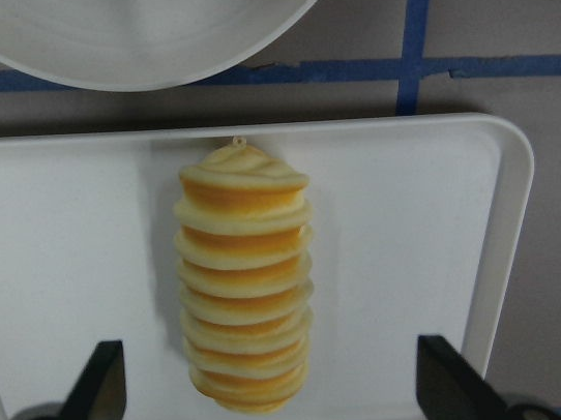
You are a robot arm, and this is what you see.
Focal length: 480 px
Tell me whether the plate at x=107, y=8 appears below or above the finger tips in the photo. The plate at x=107, y=8 appears above the finger tips in the photo.
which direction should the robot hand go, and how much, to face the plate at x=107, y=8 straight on Move 0.064 meters left and 0.122 meters up.
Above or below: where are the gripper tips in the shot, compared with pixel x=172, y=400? In the shot, the gripper tips are above pixel x=172, y=400.
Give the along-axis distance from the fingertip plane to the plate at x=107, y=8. 0.056 meters ahead.
